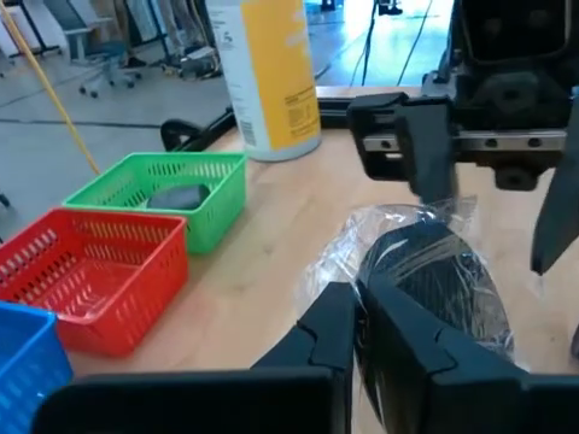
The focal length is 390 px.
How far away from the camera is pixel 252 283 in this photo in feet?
1.113

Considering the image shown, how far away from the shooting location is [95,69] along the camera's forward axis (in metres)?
4.960

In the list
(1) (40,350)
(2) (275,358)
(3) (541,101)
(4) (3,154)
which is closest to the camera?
(2) (275,358)

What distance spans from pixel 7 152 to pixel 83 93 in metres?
1.386

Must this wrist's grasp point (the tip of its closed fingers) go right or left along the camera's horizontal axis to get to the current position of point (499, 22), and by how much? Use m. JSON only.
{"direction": "right", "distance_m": 0.075}

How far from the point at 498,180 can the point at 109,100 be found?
4.508m

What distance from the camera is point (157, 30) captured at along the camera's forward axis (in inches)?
194.18

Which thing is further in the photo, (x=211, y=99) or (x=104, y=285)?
(x=211, y=99)

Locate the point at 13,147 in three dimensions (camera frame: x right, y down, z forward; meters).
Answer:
(-2.289, -0.577, 3.430)

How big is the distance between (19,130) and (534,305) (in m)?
4.525

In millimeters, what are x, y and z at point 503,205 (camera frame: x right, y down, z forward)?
(206, -11, 359)

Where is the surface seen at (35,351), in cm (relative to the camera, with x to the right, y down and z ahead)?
(-15.5, 8.2, 24.9)

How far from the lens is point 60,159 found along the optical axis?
9.994ft

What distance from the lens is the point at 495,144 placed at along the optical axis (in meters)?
0.190

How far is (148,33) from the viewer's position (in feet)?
16.253

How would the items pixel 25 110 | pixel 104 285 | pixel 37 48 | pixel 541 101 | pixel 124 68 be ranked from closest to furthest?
pixel 541 101, pixel 104 285, pixel 25 110, pixel 124 68, pixel 37 48

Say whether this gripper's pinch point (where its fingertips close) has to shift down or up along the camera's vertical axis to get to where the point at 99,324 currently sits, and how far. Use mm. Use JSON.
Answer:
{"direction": "down", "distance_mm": 49}

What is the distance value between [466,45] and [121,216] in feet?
0.988

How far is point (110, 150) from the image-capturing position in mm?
2967

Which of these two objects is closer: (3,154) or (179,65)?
(3,154)

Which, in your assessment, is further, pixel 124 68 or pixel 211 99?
pixel 124 68

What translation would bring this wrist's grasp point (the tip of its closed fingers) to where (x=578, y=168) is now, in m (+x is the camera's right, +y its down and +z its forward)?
(0.096, -0.040, 0.037)

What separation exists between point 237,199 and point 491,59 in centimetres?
28.4

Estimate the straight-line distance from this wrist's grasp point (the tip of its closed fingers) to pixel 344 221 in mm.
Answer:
280

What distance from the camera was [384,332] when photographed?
0.081 meters

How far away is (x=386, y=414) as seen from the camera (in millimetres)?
82

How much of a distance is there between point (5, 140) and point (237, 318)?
4217 mm
